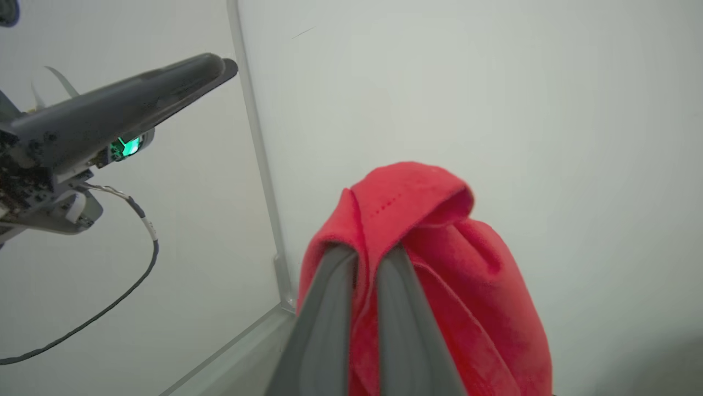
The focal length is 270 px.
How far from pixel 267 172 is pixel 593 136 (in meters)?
0.723

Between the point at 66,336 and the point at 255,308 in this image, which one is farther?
the point at 255,308

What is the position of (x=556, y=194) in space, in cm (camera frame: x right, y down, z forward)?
(32.5, -0.1, 42.6)

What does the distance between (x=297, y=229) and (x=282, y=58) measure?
0.456m

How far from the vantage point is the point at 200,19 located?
613 millimetres

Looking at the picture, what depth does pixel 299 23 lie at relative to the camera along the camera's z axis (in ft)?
1.994

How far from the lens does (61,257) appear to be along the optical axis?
0.456 metres

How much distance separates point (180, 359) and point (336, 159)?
1.978 feet

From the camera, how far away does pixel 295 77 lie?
0.657m

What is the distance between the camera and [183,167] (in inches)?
24.12

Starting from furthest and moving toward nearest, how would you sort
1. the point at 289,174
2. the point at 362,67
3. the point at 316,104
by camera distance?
the point at 289,174
the point at 316,104
the point at 362,67

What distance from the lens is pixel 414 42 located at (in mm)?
486

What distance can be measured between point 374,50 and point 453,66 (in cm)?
15.9

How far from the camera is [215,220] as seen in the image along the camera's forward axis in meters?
0.681

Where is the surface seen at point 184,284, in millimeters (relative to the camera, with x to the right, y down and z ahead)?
(-391, 210, 629)

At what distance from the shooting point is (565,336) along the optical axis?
1.530 feet

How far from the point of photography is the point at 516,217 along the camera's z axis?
46.7 cm

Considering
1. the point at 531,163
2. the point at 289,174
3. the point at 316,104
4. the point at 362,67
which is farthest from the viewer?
the point at 289,174

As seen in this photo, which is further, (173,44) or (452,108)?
(173,44)

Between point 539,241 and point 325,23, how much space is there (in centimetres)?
59.0

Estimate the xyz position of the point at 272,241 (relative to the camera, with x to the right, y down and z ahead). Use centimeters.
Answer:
(-23.9, 14.1, 81.9)

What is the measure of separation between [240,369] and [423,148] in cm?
77.3

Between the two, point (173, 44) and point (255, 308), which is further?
point (255, 308)
